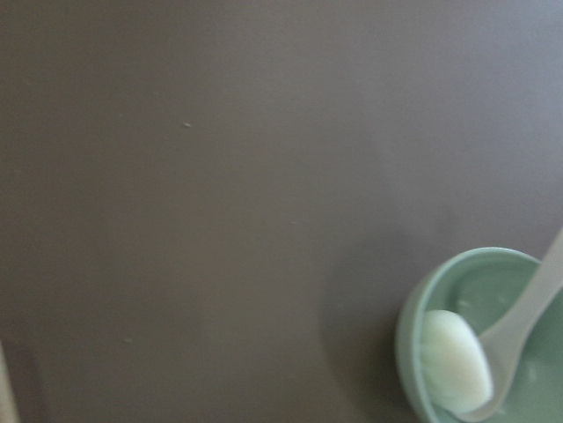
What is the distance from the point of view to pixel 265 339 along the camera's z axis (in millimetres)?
260

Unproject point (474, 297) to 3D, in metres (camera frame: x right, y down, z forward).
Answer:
(0.129, 0.056, 0.274)

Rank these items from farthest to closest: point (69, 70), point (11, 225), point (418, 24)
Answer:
point (418, 24)
point (69, 70)
point (11, 225)

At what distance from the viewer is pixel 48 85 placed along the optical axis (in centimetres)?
26.0

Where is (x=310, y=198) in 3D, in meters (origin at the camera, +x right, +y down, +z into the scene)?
(0.021, -0.011, 0.291)

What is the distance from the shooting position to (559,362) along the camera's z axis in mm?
261

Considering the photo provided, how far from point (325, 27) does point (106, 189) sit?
21.0cm

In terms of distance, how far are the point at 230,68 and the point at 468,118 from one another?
20.4 cm

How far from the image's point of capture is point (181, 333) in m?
0.248

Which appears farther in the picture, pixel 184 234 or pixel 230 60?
pixel 230 60

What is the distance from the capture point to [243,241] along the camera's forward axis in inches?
10.67

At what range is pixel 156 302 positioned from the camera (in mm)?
248

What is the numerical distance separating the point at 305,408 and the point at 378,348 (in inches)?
2.49

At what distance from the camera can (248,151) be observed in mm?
287

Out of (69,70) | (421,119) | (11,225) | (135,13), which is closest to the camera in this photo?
(11,225)

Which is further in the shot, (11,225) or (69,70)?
(69,70)

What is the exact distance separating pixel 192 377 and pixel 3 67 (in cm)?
22.5

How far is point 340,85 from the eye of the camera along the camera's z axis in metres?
0.320

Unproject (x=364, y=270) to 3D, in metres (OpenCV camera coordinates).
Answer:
(0.059, 0.040, 0.290)

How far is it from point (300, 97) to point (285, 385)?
0.202m

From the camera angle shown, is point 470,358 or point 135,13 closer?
point 470,358

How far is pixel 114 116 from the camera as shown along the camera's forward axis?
0.875ft

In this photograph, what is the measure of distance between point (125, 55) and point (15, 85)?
0.070 metres
